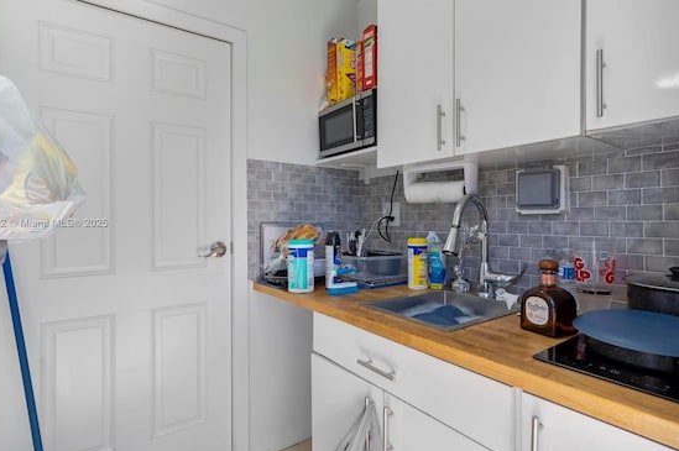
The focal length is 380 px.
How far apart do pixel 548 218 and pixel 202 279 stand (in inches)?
55.8

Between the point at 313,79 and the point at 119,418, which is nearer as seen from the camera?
the point at 119,418

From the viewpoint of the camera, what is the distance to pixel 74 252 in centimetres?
142

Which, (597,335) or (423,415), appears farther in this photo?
(423,415)

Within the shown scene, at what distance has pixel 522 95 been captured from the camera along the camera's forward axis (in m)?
1.05

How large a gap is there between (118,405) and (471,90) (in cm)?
175

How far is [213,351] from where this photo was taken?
1709 millimetres

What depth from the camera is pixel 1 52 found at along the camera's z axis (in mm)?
1287

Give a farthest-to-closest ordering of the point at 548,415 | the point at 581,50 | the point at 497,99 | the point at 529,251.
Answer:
the point at 529,251, the point at 497,99, the point at 581,50, the point at 548,415

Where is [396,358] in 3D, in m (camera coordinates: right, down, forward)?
(0.16, 0.38, 1.06)

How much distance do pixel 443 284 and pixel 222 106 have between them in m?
1.26

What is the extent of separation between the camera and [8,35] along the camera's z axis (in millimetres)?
1296

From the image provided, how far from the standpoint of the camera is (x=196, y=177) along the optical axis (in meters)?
1.66

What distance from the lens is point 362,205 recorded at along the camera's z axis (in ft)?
7.10

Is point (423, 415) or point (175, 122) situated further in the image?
point (175, 122)

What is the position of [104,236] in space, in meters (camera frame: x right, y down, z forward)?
(-0.90, 0.04, 1.46)

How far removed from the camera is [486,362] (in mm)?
814

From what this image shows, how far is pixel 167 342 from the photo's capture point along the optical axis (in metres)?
1.61

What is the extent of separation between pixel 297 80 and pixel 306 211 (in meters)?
0.67

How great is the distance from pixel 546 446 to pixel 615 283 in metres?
0.67

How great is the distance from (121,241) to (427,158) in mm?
1215

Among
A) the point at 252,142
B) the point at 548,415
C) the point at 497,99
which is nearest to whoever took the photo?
the point at 548,415

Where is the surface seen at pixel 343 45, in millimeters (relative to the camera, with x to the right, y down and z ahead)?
(19, -879, 1834)
